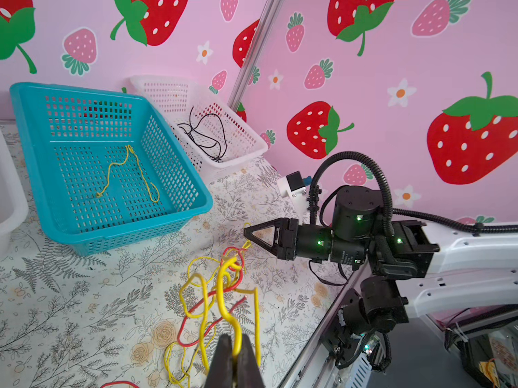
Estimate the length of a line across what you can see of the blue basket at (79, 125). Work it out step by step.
Actual size ≈ 26.7 cm
Edge pixels: (29, 175), (174, 137)
Size in the image = √((174 - 29)² + (175 - 137)²) = 150 px
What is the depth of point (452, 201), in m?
0.589
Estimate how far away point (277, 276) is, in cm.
54.3
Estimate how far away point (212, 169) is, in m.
0.538
